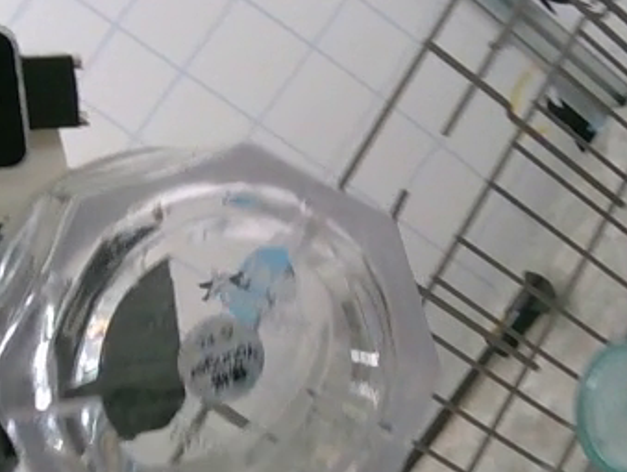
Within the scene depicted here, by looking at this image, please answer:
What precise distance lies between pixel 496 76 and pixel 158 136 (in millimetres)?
357

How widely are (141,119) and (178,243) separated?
2.090ft

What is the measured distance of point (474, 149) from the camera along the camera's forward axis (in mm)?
774

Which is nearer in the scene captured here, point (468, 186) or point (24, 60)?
point (24, 60)

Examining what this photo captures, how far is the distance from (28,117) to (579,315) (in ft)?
1.530

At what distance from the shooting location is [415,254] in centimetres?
76.9

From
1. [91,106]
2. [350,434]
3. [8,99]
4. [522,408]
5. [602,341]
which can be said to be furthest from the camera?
[91,106]

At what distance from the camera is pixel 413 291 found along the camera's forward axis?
0.109 m

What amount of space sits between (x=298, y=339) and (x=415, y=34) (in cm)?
69.1

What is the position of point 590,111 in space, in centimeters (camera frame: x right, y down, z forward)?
(30.3, -13.5, 79.2)

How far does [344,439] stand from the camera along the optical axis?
0.352 ft

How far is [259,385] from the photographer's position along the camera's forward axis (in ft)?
0.346

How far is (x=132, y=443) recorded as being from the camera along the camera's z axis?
9.8 cm

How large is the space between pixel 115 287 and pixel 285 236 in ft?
0.080

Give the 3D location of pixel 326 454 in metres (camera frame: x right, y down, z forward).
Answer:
(0.002, 0.033, 0.107)

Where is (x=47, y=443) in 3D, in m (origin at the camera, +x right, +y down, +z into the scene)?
(-0.034, 0.027, 0.093)

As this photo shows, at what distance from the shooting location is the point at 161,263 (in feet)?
0.323

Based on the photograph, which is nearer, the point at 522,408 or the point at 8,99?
the point at 8,99

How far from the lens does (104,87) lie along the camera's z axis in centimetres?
69.9

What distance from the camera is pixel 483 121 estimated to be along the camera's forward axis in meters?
0.774

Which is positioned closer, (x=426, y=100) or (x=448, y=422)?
(x=448, y=422)

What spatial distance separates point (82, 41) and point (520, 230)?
19.20 inches

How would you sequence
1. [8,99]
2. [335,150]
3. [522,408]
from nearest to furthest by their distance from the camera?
[8,99], [522,408], [335,150]
